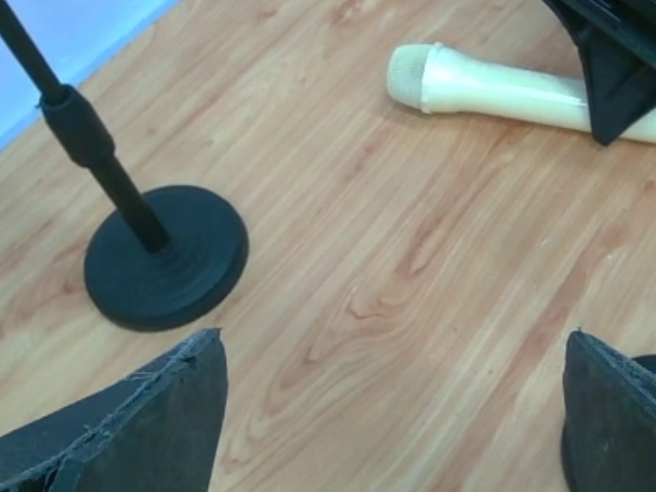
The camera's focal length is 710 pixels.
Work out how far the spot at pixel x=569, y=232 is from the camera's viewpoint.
As far as I can tell, the spot at pixel x=569, y=232 is 438mm from the camera.
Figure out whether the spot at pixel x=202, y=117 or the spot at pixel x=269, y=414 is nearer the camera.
Of the spot at pixel x=269, y=414 and the spot at pixel x=202, y=117, nearest the camera position is the spot at pixel x=269, y=414.
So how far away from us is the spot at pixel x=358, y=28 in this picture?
Relative to the camera, the spot at pixel x=358, y=28 sits at a depth of 589mm.
